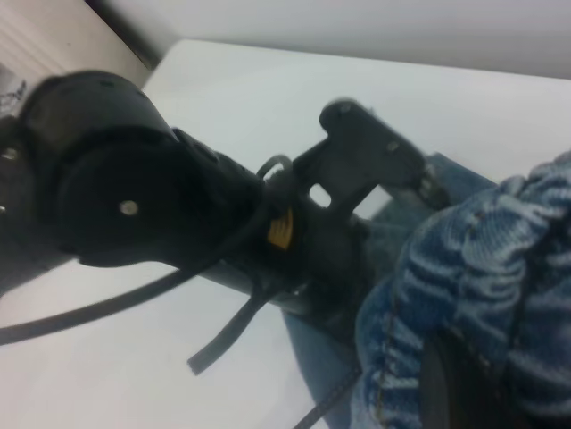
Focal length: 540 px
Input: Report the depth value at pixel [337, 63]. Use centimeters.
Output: Its depth is about 62.2 cm.
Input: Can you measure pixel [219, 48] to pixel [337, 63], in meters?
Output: Looks like 0.266 m.
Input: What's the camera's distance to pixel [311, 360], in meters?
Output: The camera is 0.429 m from pixel [311, 360].
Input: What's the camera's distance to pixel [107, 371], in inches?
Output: 23.7 in or so.
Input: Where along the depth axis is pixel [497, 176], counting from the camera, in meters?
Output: Maybe 0.421 m.
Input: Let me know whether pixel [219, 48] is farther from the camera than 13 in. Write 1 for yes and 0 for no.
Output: 1
